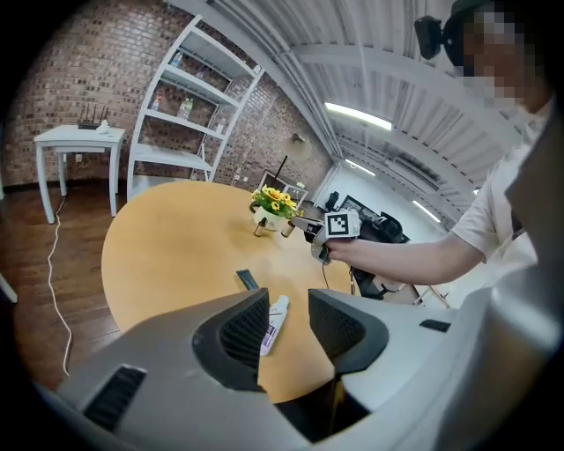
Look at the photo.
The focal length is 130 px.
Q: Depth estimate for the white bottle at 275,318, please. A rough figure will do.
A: The white bottle at 275,318 sits about 0.2 m away.
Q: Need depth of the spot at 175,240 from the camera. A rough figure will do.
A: It's 0.3 m away.
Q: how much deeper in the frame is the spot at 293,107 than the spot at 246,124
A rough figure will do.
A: The spot at 293,107 is farther by 0.4 m.
